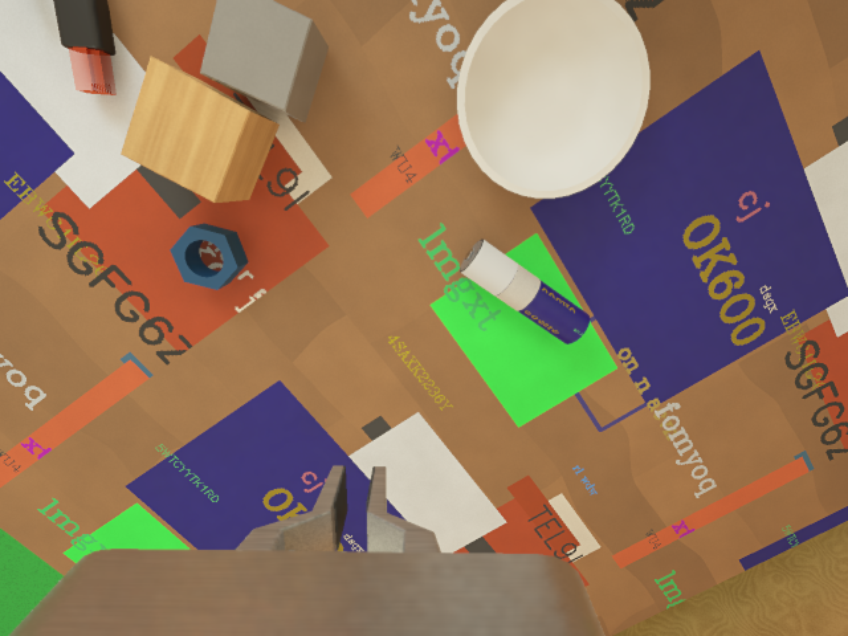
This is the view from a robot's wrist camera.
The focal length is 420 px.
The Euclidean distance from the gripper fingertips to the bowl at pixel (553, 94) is 7.0 inches.
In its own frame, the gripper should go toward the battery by 2.8 inches right and 2.4 inches up.
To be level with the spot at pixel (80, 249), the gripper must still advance 2.6 inches.
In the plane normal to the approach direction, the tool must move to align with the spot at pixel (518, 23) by 2.4 inches right and 6.6 inches up.
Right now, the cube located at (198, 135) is 5.6 inches from the gripper tips.
